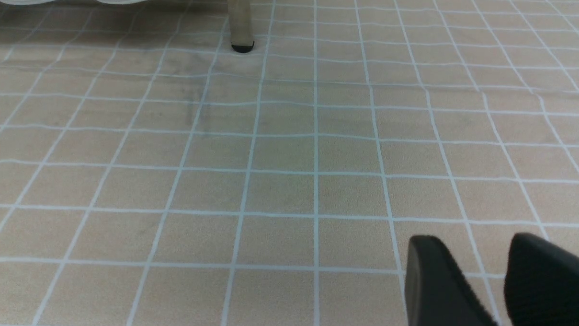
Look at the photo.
- range offset the spot at pixel x=433, y=200 behind the spot at pixel x=440, y=271: 20.9 cm
- the spot at pixel x=440, y=271 to the spot at pixel x=146, y=166 straight line: 26.5 cm
- the spot at pixel x=146, y=166 camera range: 31.6 cm
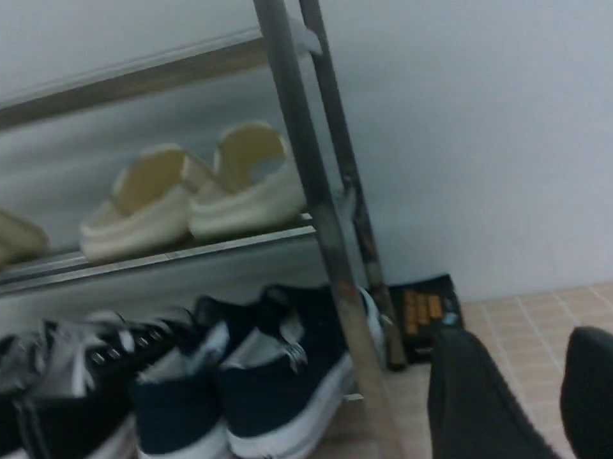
- the spot at pixel x=301, y=399 to the spot at pixel x=378, y=216 straight line: 35.4 cm
- the spot at pixel x=568, y=406 camera range: 12.1 cm
